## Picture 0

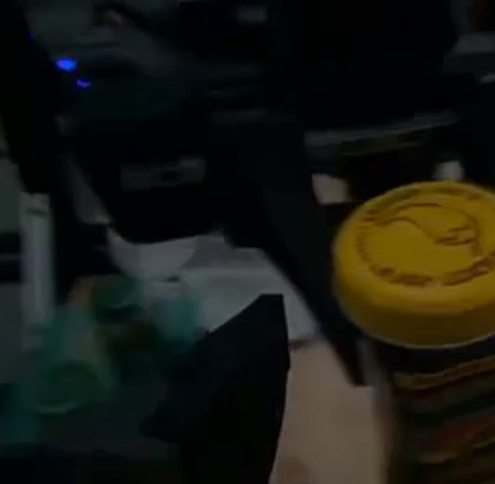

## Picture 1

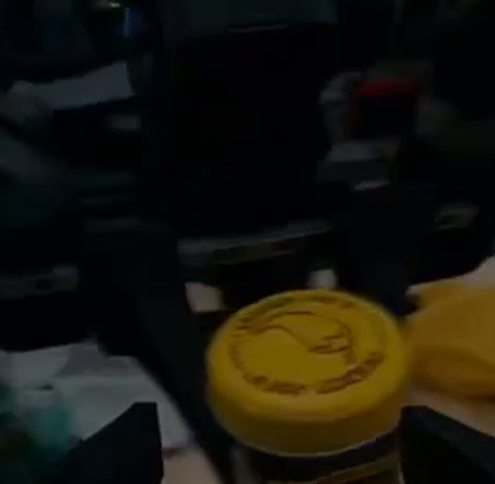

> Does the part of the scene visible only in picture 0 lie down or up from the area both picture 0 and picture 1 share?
Down.
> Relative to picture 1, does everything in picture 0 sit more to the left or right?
Right.
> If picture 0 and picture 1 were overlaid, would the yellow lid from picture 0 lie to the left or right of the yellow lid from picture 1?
Right.
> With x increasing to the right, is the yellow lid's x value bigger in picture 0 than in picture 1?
Yes.
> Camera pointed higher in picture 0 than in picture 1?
No.
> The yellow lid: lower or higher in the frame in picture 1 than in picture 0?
Lower.
